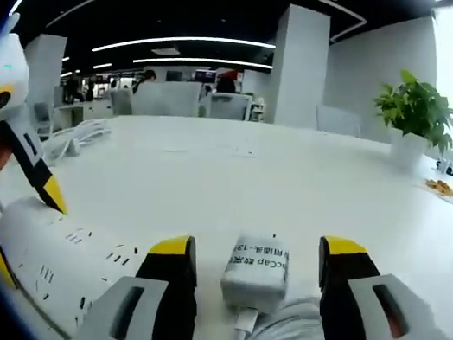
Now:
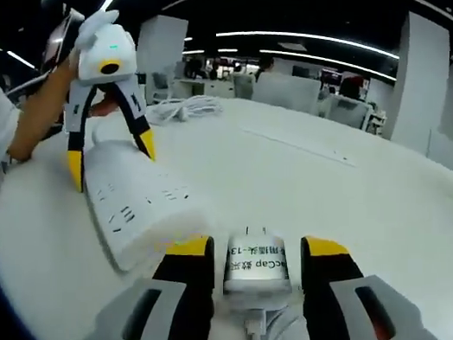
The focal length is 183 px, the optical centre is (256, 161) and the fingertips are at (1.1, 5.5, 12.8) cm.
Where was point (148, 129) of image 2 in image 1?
[50, 175]
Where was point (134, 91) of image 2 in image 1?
[26, 128]
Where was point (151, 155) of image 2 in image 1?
[62, 208]
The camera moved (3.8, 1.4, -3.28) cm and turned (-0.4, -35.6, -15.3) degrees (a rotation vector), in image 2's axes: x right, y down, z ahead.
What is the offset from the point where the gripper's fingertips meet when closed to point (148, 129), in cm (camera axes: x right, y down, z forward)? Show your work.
Match in image 1: (50, 175)
Lens distortion: too large to triangulate
Estimated depth ≈ 21.7 cm
Right of the camera ≈ -14.9 cm
Down from the camera ≈ -4.4 cm
From the fingertips = (right, down, depth) - fingertips = (-14.9, -4.4, 21.7) - (1.1, 5.5, 12.8) = (-16.0, -9.9, 8.9) cm
Between the fingers? no
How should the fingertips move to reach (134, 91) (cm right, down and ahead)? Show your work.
Match in image 1: (26, 128)
Lens distortion: too large to triangulate
Estimated depth ≈ 19.5 cm
Right of the camera ≈ -16.6 cm
Down from the camera ≈ -9.5 cm
From the fingertips = (right, down, depth) - fingertips = (-16.6, -9.5, 19.5) - (1.1, 5.5, 12.8) = (-17.7, -15.0, 6.7) cm
Between the fingers? no
